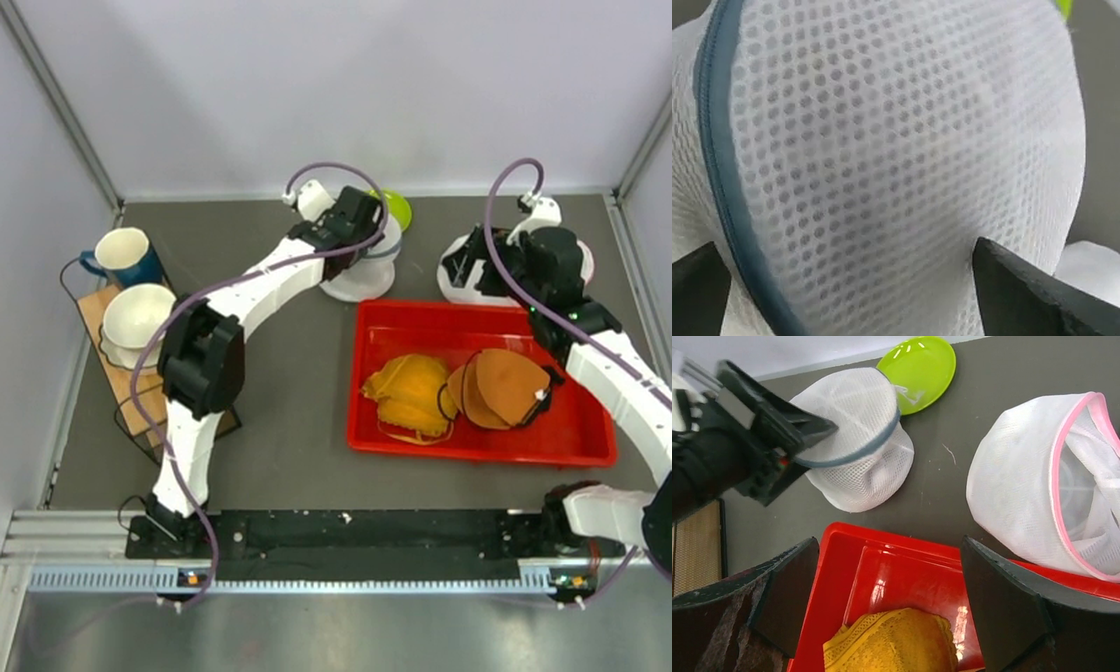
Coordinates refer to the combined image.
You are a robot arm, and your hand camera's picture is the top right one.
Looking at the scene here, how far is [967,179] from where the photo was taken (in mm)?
138

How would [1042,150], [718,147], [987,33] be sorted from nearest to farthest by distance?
[718,147]
[987,33]
[1042,150]

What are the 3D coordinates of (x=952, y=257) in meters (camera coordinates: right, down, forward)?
(0.016, 0.026, 0.138)

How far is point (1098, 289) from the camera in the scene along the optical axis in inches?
11.98

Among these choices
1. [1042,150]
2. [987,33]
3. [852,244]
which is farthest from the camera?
[1042,150]

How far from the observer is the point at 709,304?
0.394 ft

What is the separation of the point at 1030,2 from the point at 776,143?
4.08 inches

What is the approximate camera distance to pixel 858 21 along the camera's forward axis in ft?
0.397

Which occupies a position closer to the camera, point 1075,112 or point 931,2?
point 931,2

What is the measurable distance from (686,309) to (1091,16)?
1.146ft

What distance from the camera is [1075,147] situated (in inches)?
7.29

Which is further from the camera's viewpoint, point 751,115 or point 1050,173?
point 1050,173

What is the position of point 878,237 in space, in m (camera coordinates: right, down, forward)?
(-0.005, 0.018, 0.123)

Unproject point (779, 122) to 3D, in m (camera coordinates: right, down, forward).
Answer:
(-0.026, -0.010, 0.105)

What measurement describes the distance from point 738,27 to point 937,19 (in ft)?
0.187

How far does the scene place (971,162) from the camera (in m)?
0.139

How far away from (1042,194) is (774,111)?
0.103m

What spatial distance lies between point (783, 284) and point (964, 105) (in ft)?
0.227

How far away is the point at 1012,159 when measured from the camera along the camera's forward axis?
15.4 centimetres

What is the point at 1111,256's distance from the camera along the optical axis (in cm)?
32.4

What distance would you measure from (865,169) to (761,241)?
0.103 ft

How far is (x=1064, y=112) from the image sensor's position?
0.179 metres

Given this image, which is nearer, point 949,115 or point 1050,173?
point 949,115
